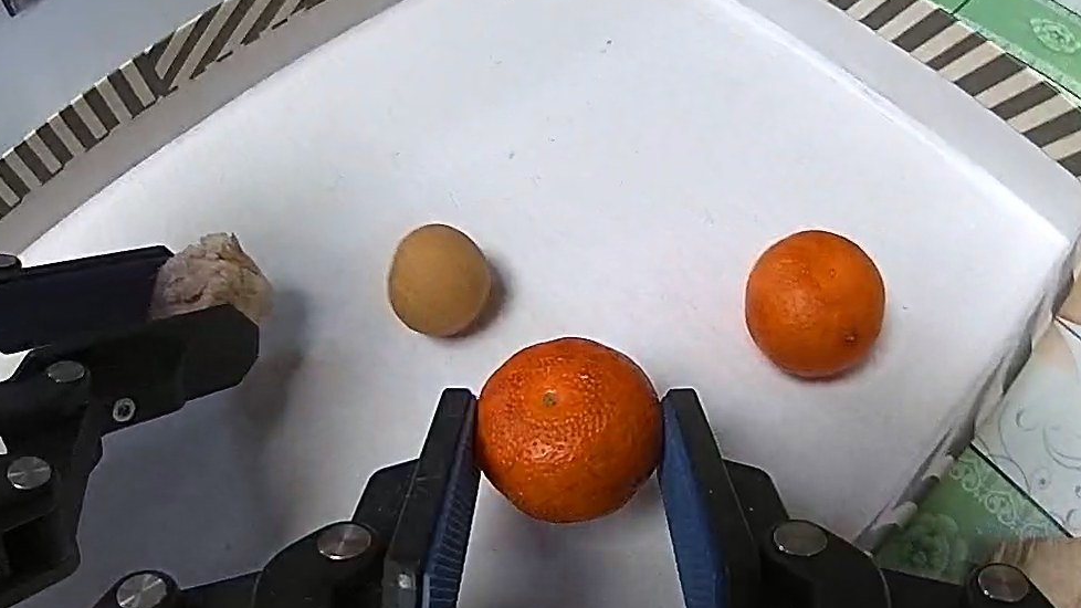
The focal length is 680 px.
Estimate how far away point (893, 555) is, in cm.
12.0
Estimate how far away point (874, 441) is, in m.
0.132
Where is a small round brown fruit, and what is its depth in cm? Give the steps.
Position in the image: (442, 280)
Edges: (422, 332), (457, 229)
Size in the image = sqrt((457 - 422)^2 + (332 - 229)^2) = 109 px
Real size: about 2.4 cm
Depth = focal length * real size / size in the image = 680 * 2.4 / 109 = 15.0 cm
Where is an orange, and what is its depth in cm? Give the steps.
Position in the image: (565, 413)
Edges: (475, 430), (661, 430)
Size in the image = 661 - 475 = 186 px
Real size: about 3.2 cm
Depth = focal length * real size / size in the image = 680 * 3.2 / 186 = 11.7 cm
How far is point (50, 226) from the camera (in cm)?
19.3
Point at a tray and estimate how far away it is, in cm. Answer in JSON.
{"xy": [553, 60], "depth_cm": 21.3}
